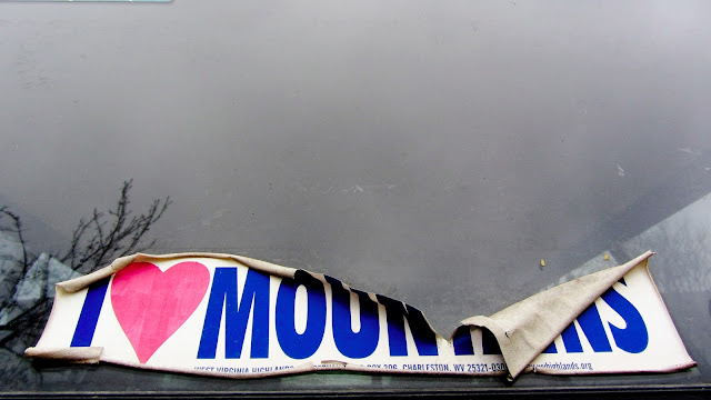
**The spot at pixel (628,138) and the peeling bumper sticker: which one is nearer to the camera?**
peeling bumper sticker

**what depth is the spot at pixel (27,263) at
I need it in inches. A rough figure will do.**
13

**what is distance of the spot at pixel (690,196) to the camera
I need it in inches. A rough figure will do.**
14

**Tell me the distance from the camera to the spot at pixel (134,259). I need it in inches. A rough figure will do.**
13

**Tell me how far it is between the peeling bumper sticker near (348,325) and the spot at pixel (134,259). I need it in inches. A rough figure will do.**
4

